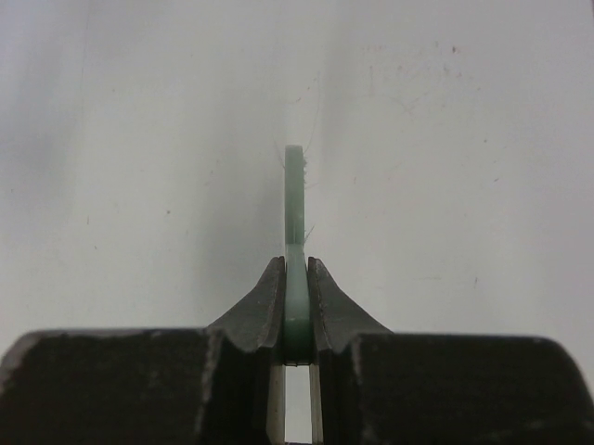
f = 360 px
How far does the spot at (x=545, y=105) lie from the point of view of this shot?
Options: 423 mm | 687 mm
423 mm
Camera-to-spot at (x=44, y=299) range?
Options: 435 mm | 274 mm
435 mm
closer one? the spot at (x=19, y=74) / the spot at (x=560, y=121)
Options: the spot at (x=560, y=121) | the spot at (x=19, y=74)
the spot at (x=560, y=121)
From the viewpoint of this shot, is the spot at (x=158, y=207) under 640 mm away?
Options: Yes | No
Yes
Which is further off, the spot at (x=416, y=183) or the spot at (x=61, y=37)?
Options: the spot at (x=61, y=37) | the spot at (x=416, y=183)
the spot at (x=61, y=37)
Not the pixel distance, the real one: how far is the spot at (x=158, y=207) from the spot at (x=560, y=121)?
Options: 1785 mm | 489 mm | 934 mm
489 mm
